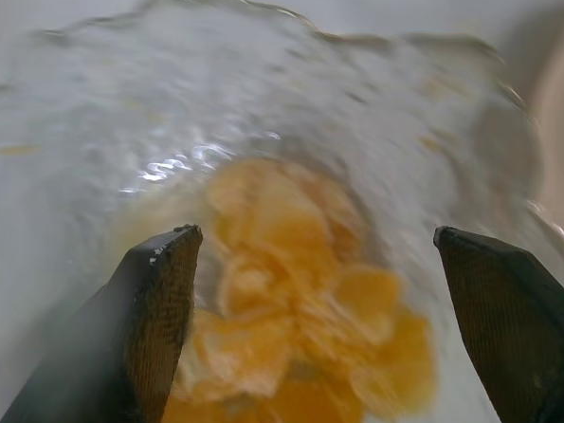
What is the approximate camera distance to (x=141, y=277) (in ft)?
0.22

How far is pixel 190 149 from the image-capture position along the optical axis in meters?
0.16

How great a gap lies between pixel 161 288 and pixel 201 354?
56 mm

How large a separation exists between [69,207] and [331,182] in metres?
0.10

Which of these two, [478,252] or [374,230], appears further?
[374,230]

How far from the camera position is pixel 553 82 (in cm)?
13.3

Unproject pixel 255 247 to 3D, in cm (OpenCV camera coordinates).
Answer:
(-0.9, 1.3, 13.3)

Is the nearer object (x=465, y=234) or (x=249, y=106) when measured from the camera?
(x=465, y=234)

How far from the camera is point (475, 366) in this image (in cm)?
8.4

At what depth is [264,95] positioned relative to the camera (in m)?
0.16

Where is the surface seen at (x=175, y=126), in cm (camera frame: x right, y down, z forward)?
(-4.5, -3.6, 15.7)

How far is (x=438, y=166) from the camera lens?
14.8 cm

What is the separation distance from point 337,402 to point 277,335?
0.094ft

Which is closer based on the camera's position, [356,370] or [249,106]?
[356,370]

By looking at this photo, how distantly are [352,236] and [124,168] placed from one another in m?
0.09

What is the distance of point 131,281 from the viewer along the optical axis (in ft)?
0.22

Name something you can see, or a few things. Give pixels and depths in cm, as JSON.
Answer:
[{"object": "orange segments", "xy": [303, 303], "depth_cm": 12.7}]

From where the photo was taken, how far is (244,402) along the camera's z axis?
0.387ft
